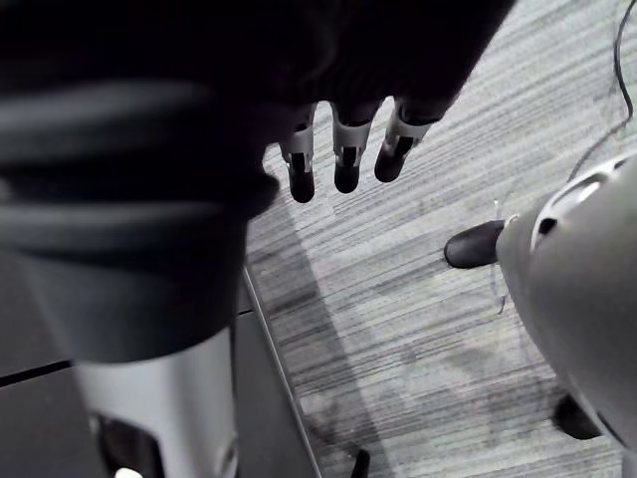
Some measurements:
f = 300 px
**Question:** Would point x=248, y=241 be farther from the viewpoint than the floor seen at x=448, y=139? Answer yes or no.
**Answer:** Yes.

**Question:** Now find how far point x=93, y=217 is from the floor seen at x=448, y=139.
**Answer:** 0.645 metres.

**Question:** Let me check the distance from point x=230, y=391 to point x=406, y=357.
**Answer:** 0.583 metres.

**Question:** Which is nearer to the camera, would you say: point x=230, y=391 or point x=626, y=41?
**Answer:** Point x=230, y=391.

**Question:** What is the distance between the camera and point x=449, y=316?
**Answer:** 0.569 metres.

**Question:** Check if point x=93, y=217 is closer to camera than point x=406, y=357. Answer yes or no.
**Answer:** Yes.

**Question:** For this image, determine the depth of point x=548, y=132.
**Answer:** 0.526 metres.

